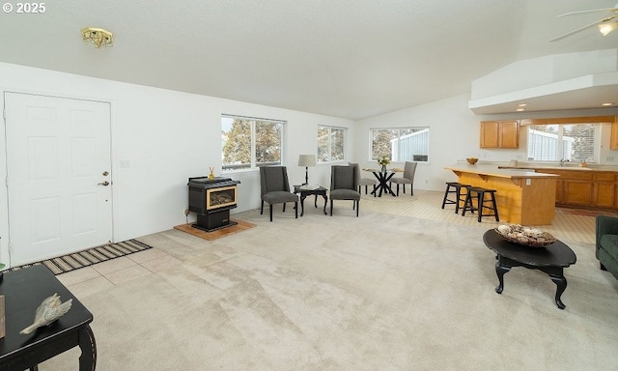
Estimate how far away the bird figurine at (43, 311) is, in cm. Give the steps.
Opposite edges: (20, 334), (70, 298)
Physical size ≈ 26.2 cm
Size in the image = √((70 − 20)² + (334 − 298)²) = 62 px
Focal length ≈ 300 px
Distance = focal length × physical size ÷ size in the image = 300 × 26.2 ÷ 62 = 126.8 cm
